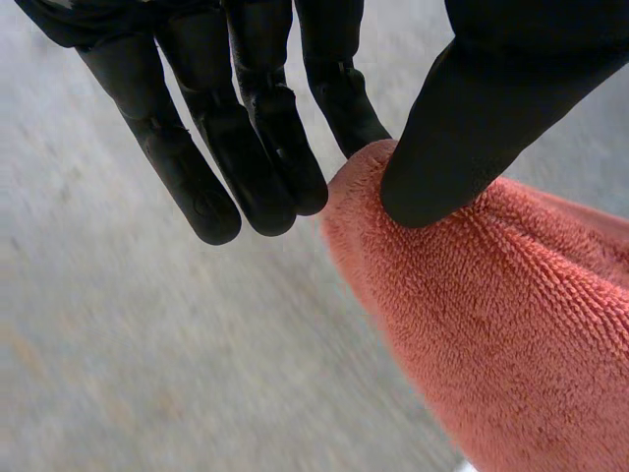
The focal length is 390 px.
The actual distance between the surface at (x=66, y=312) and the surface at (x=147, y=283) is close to one hundred twenty millimetres.
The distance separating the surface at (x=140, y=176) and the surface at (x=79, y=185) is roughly ninety-five millimetres.
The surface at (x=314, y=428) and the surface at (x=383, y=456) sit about one hundred twenty-two millimetres from each other.
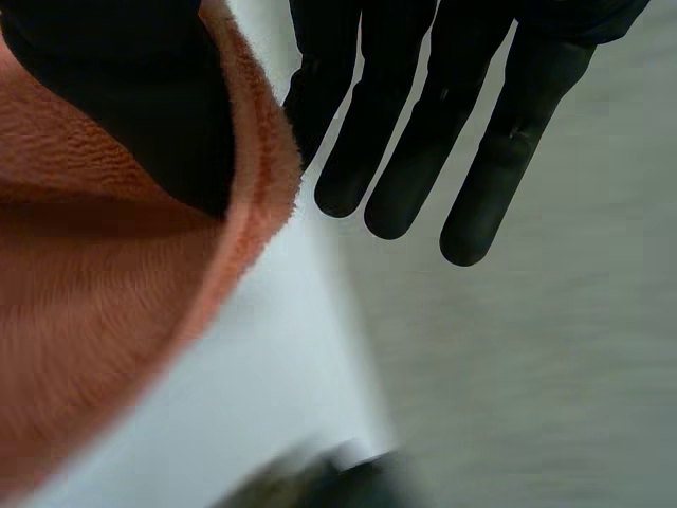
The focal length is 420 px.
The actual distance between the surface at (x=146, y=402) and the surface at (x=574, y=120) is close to five hundred ten millimetres.
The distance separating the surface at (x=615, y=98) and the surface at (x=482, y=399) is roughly three hundred eighty-eight millimetres.
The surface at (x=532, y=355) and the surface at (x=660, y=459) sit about one hundred sixty-eight millimetres from each other.
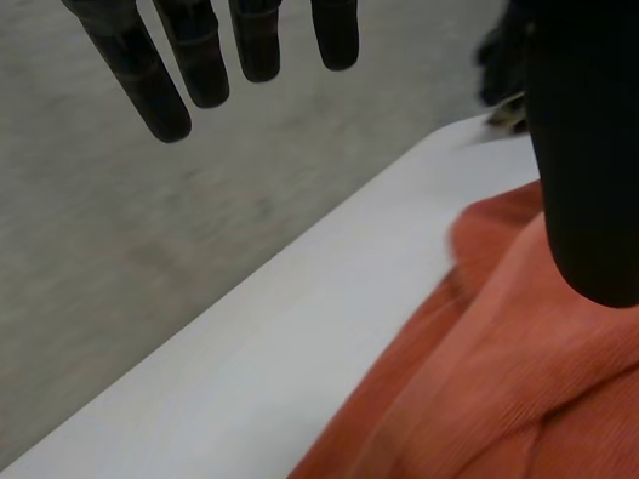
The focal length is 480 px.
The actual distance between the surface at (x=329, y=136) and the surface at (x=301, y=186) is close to one hundred five millimetres.
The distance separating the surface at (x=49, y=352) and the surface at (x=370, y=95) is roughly six hundred thirty-five millimetres.
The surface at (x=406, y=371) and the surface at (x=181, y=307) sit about four hundred thirty millimetres from each other.
